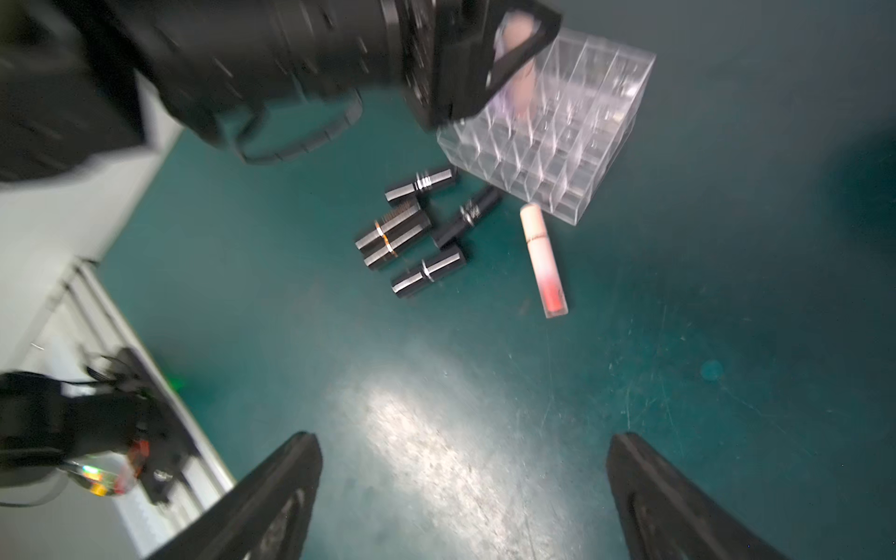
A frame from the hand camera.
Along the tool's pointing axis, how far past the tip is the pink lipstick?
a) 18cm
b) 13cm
a) 18cm
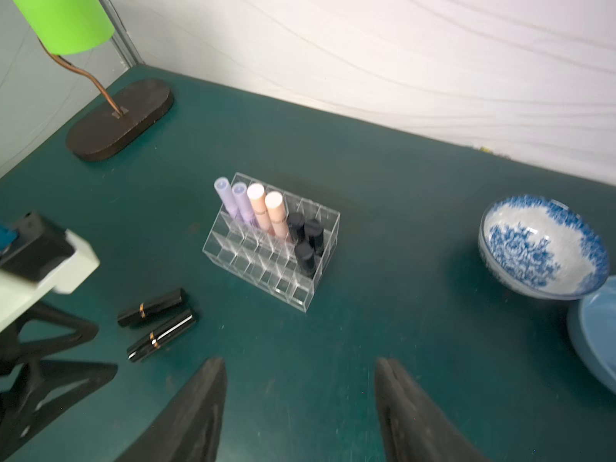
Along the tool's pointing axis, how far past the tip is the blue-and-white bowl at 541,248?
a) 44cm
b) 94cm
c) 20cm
c) 20cm
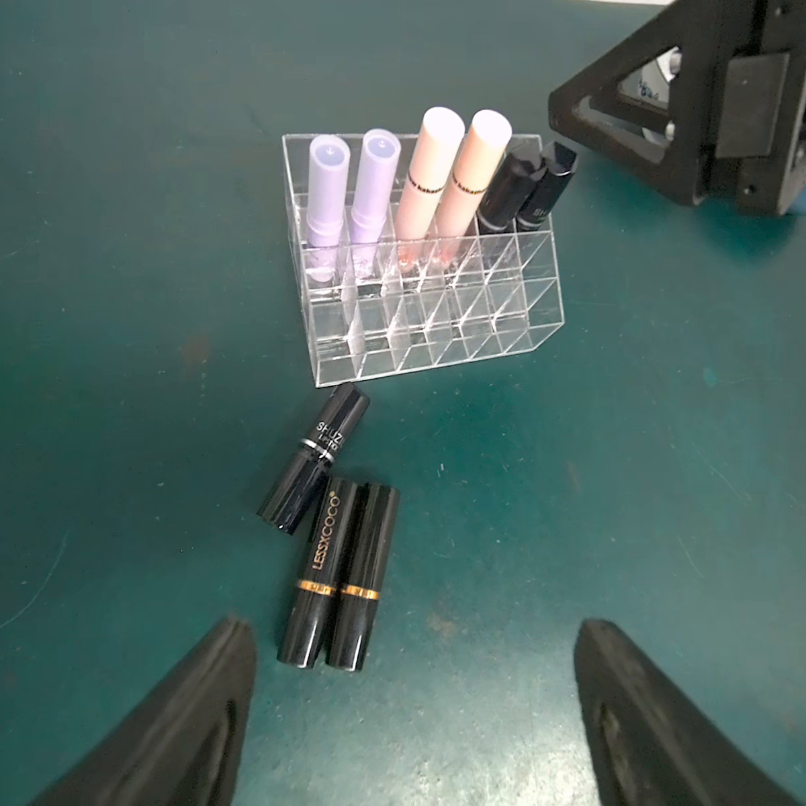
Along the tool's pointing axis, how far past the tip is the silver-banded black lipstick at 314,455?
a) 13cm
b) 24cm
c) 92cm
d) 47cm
a) 13cm
